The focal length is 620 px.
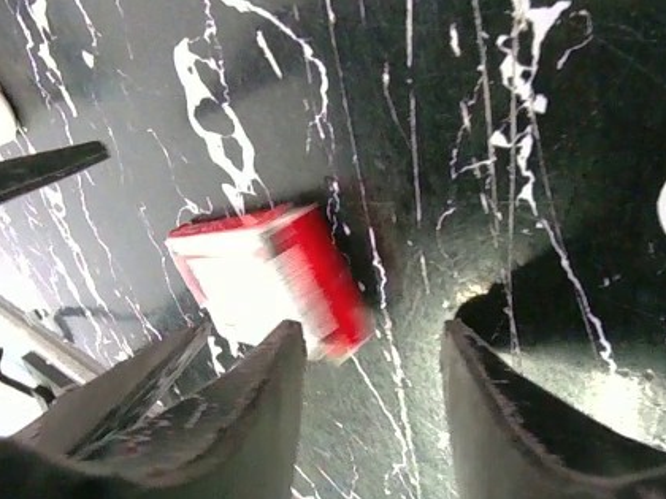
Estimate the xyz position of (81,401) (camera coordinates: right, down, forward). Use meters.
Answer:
(-0.073, 0.044, 0.185)

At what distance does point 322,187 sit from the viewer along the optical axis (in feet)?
0.512

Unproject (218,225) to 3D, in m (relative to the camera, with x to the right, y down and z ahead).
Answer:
(-0.032, -0.007, 0.179)

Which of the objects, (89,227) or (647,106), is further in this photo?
(89,227)

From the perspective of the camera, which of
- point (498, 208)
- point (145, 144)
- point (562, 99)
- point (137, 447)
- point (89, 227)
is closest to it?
point (137, 447)

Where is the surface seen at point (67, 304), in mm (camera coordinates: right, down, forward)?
(-160, 34, 387)

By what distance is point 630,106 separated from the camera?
0.304 feet

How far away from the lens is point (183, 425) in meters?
0.087

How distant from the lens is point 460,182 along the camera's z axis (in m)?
0.124

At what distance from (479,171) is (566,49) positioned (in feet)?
0.100

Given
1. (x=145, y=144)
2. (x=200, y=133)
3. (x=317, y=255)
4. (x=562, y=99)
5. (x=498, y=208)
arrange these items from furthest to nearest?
(x=145, y=144) → (x=200, y=133) → (x=317, y=255) → (x=498, y=208) → (x=562, y=99)

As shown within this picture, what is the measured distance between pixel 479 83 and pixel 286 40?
49 millimetres

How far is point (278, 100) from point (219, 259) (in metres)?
0.046

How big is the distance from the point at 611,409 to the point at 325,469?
5.77 inches

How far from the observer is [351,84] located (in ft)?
0.434

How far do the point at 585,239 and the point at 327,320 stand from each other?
0.072 meters

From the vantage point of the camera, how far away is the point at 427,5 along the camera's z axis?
11.0 cm

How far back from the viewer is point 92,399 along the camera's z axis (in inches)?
7.22

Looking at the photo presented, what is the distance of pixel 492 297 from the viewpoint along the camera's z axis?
0.134m

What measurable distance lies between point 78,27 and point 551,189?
162mm

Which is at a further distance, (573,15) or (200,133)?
(200,133)

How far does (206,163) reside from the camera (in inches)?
7.46

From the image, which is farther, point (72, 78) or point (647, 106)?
point (72, 78)
